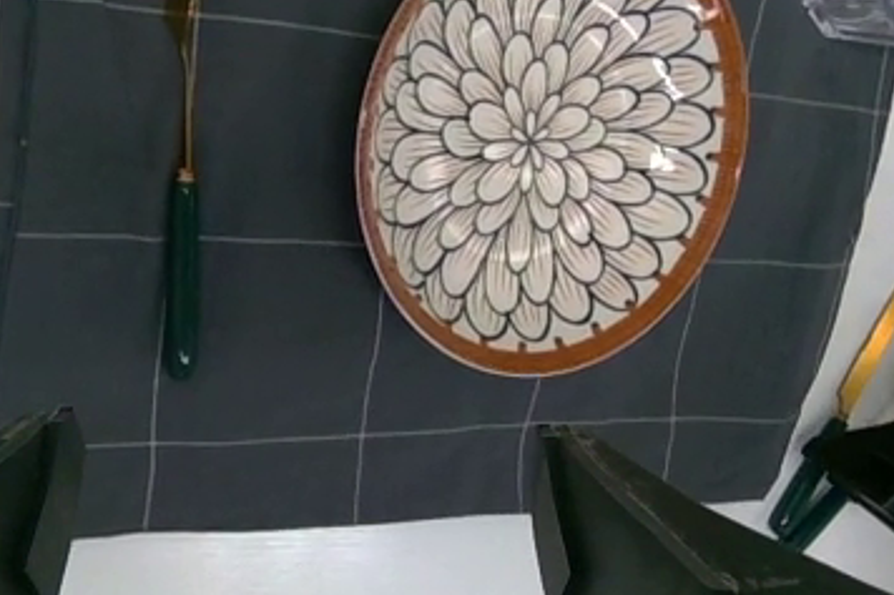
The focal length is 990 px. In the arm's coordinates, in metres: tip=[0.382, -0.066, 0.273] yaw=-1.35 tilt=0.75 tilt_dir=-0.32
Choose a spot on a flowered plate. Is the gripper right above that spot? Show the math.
Flowered plate: at (553, 141)
Going straight down, the gripper lands at: (35, 223)
Offset right in the picture ≈ 0.234 m
Offset up in the picture ≈ 0.024 m
Picture right, in the arm's axes = (cos(yaw), sin(yaw)) = (cos(-1.35), sin(-1.35)) = (0.219, -0.976)
Picture up, in the arm's axes = (-sin(yaw), cos(yaw)) = (0.976, 0.219)
Move = offset right * picture right + offset up * picture up = 0.234 * (0.219, -0.976) + 0.024 * (0.976, 0.219) = (0.075, -0.223) m
Goal = tip + move = (0.382, -0.066) + (0.075, -0.223) = (0.457, -0.289) m
Length of the move = sqrt(0.075^2 + (-0.223)^2) = 0.235 m
Lined up (within 0.02 m)? 0.235 >= 0.02, so no
